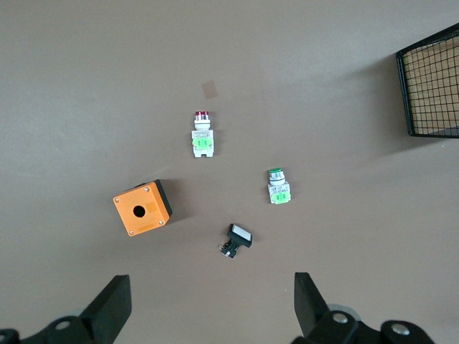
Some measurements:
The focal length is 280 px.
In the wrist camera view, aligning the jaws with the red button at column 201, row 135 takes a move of 4 cm to the left and 10 cm up.
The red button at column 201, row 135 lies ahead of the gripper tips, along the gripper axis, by 35 cm.
